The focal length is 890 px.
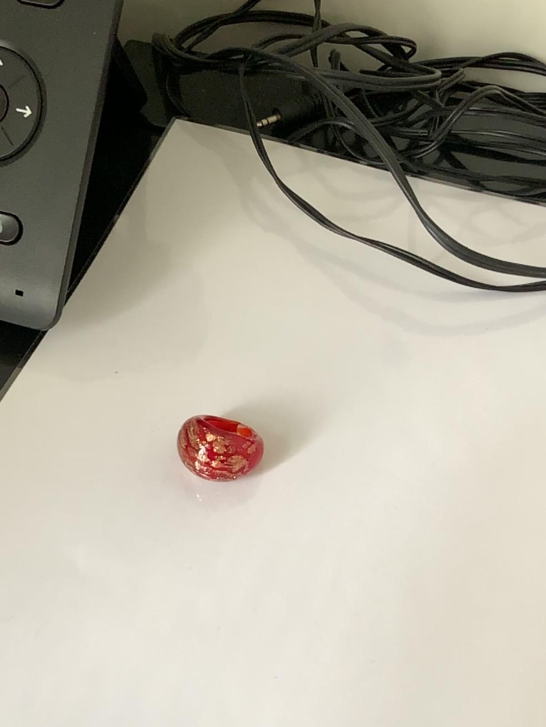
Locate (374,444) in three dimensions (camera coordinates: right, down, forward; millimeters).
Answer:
(34, 28, 304)

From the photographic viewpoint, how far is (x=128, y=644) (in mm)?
255

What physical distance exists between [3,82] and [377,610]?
0.71ft

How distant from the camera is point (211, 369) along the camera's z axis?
1.07 ft

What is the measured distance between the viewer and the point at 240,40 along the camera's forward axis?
0.49m

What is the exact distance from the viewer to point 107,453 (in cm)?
30

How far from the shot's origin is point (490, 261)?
361mm

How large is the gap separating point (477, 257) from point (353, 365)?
0.25 ft

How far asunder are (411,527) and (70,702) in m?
0.12

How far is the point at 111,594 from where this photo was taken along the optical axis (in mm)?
265

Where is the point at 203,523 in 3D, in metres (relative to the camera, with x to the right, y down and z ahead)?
(-0.02, 0.05, 0.28)

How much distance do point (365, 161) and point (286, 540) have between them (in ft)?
0.55

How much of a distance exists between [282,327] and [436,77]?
0.17m

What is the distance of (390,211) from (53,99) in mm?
146

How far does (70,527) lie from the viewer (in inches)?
11.0

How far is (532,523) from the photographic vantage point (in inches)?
11.2

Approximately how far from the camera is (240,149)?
0.40m

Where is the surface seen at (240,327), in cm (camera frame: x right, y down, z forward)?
(-1, -1, 34)
